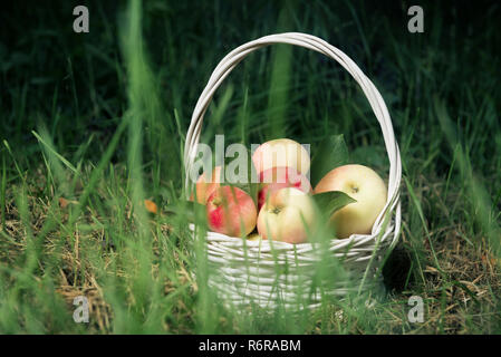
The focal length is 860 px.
> Please tell me the depth of the basket handle at 318,48 as seen from the camera.
I'd estimate 85.2 centimetres.
> If I'm looking through this camera, how far away is the pile of apple in basket at 291,196?
Depth: 83.7 centimetres.
> is the camera less than 200 centimetres away from the white wicker basket at 265,256
Yes or no?
Yes.
> Checking: how far is the red apple at 280,182 from my camera right now?
88.0 centimetres from the camera.
> distance camera the apple at 360,193
86.8 centimetres from the camera.
